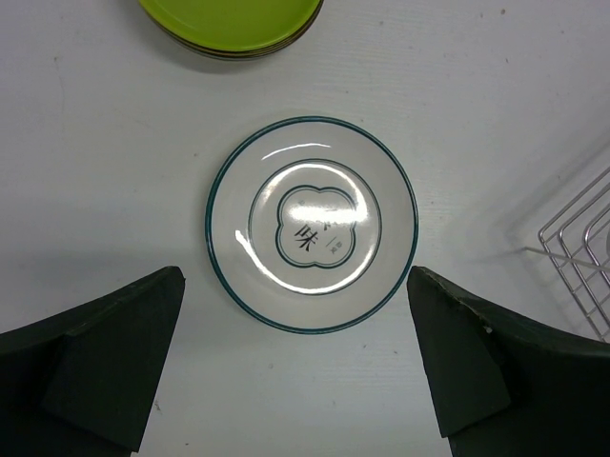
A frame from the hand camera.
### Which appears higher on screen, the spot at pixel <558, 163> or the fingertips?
the spot at pixel <558, 163>

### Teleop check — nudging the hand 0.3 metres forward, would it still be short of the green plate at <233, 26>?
no

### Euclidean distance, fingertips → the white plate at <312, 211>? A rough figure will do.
0.18 metres

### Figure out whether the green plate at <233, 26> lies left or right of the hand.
left

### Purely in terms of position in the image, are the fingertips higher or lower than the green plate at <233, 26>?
lower

